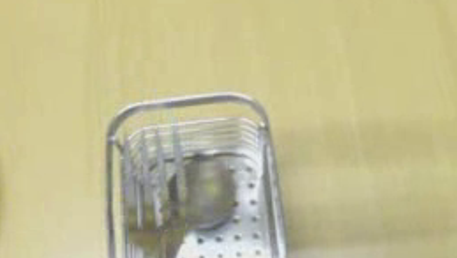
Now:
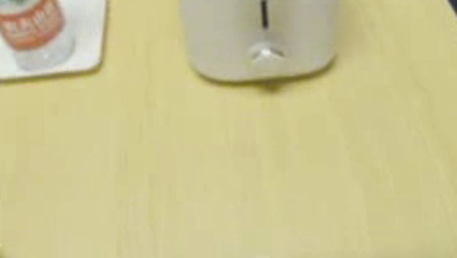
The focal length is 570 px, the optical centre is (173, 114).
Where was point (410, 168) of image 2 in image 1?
[396, 23]
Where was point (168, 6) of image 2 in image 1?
out of view
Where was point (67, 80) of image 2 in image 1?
out of view
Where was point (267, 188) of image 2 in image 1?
[243, 37]
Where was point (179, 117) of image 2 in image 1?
out of view
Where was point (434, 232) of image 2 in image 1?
[421, 90]
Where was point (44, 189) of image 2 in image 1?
[13, 44]
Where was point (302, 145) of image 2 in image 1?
out of view
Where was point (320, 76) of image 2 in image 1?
out of view
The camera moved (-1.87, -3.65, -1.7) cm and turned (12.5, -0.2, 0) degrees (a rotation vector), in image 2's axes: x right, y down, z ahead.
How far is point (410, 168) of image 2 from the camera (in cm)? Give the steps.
In image 1: (396, 23)
Lens distortion: too large to triangulate
Depth by eye ≈ 39.9 cm
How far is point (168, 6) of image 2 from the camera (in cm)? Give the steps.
In image 1: out of view, so can't triangulate
Depth by eye ≈ 55.4 cm
